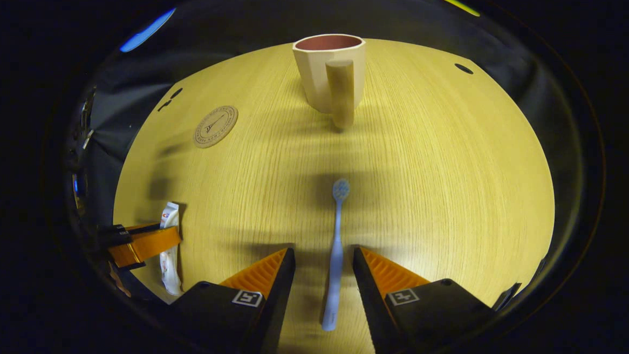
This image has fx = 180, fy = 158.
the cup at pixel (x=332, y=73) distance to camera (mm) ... 107
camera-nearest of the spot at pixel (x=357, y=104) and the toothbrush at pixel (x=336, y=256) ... toothbrush at pixel (x=336, y=256)
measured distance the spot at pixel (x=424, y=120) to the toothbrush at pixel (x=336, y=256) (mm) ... 220
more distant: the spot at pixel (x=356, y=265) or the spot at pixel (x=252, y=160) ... spot at pixel (x=252, y=160)
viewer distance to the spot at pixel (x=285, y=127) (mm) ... 223
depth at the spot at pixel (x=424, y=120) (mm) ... 193
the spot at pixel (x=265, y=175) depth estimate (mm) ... 198
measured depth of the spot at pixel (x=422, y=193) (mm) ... 159
